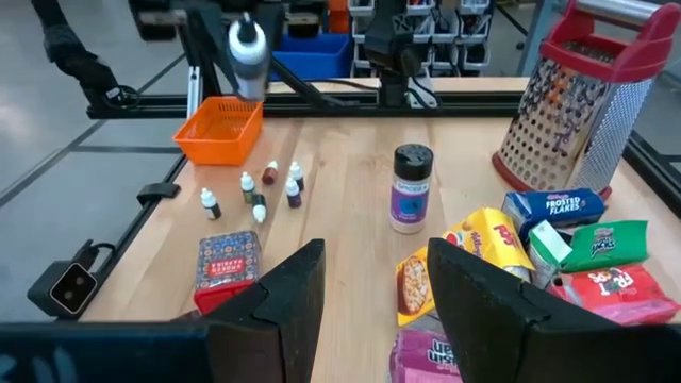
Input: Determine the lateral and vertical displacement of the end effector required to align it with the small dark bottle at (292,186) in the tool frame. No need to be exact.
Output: left: 8 cm, down: 10 cm
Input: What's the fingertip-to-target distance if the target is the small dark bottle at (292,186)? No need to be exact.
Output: 38 cm
